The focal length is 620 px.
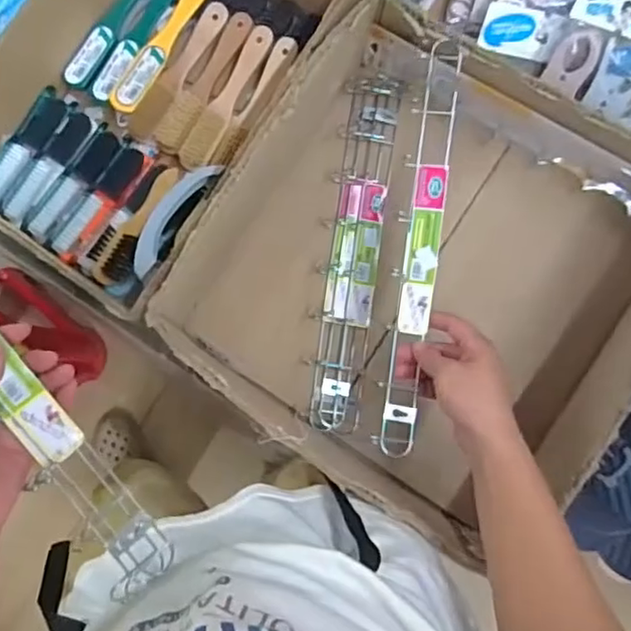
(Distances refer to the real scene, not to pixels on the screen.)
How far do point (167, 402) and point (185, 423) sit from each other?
0.066 m

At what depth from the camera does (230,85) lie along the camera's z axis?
29.84 inches

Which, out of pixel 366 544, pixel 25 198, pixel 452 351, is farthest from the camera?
pixel 25 198

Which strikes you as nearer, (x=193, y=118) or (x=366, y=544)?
(x=366, y=544)

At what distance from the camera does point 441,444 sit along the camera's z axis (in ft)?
2.393

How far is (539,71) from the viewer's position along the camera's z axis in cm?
74.6

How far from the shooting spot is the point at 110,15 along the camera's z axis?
0.768 m

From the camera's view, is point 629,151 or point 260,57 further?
point 260,57

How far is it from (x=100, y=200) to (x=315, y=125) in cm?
27.7

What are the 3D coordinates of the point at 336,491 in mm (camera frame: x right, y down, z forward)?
(15, 165, 592)

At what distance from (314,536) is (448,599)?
0.385ft

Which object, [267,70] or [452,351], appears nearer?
[452,351]

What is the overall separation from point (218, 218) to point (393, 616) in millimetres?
493

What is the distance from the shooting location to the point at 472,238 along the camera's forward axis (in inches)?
31.44

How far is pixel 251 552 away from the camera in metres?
0.471

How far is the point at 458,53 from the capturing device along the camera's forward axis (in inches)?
26.11

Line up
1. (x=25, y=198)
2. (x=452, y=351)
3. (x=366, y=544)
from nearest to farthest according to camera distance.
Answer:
(x=366, y=544) < (x=452, y=351) < (x=25, y=198)

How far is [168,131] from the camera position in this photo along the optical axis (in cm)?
75.5

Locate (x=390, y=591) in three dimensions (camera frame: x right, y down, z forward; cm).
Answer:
(5.2, 20.4, 47.1)

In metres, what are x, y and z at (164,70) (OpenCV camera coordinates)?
(-0.192, -0.306, 0.755)

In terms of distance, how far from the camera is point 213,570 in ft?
1.477

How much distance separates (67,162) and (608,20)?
24.50 inches

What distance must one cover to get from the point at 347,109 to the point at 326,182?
9.8 cm
